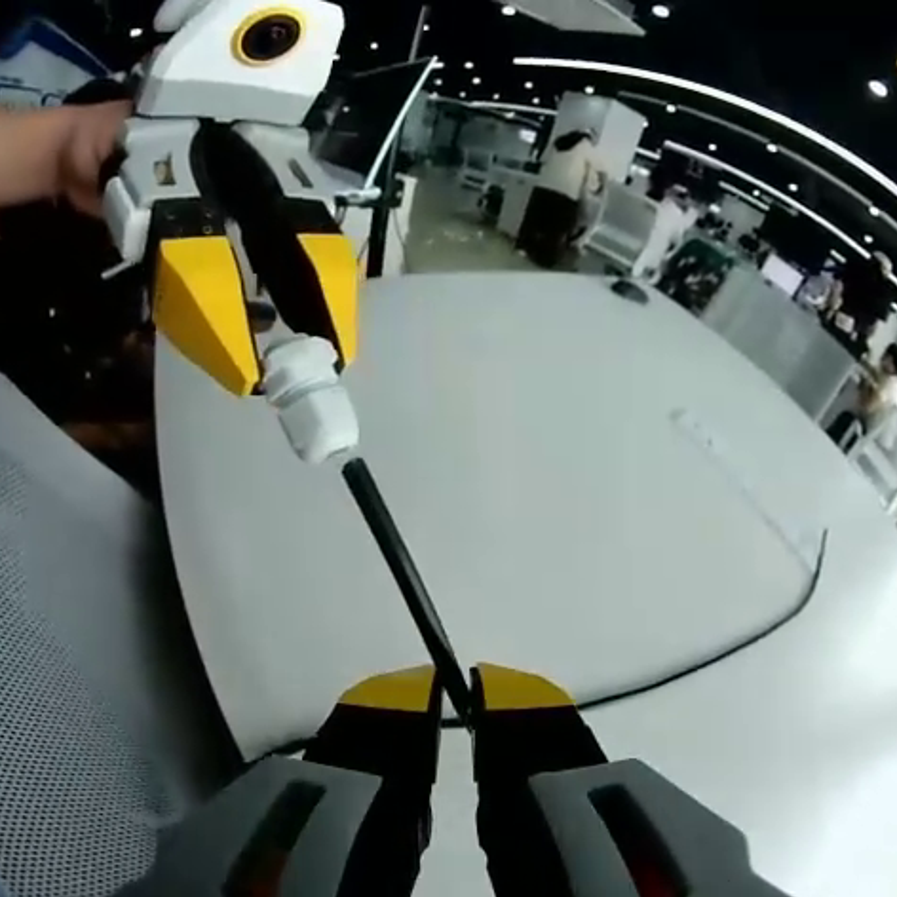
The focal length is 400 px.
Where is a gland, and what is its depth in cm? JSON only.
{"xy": [306, 405], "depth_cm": 9.3}
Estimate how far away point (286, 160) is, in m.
0.115
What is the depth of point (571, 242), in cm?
300.5
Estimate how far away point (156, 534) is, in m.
0.273
